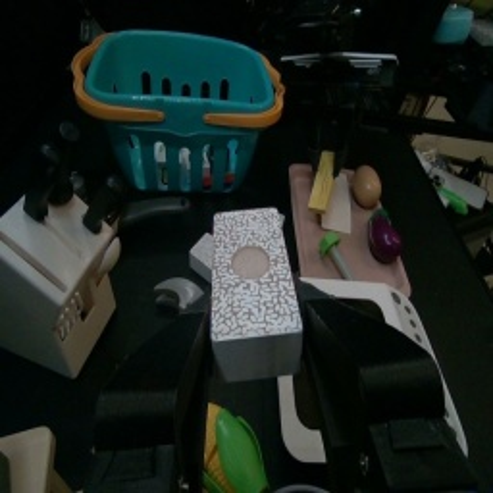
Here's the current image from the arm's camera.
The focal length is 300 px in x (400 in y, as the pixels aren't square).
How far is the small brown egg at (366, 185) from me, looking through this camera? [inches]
Roughly 19.3 inches from the viewpoint.

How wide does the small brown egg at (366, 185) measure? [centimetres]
Just about 4.5 centimetres.

